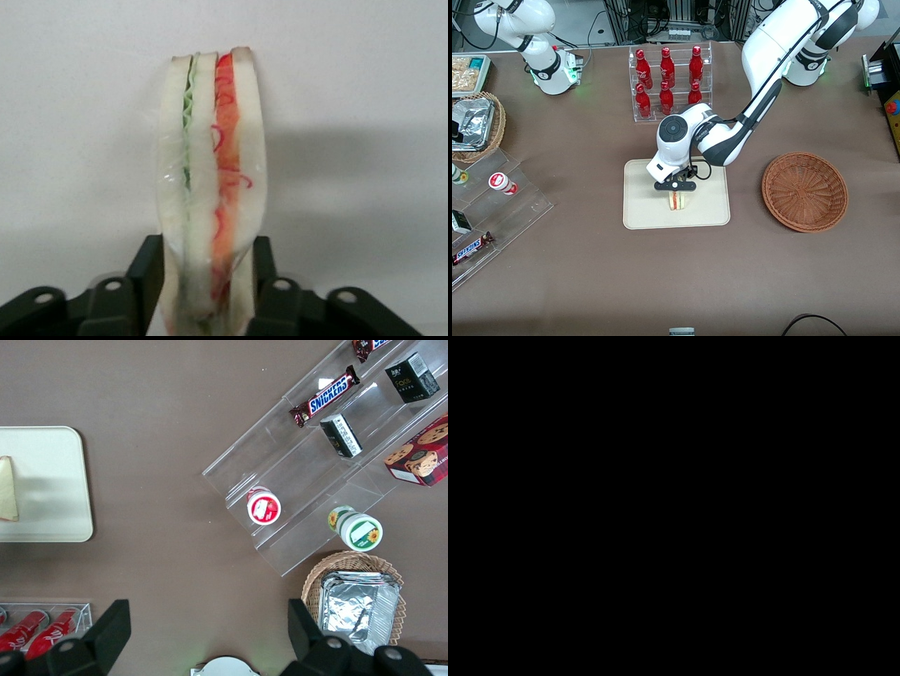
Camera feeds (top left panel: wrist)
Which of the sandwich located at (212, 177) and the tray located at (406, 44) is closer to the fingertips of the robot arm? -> The sandwich
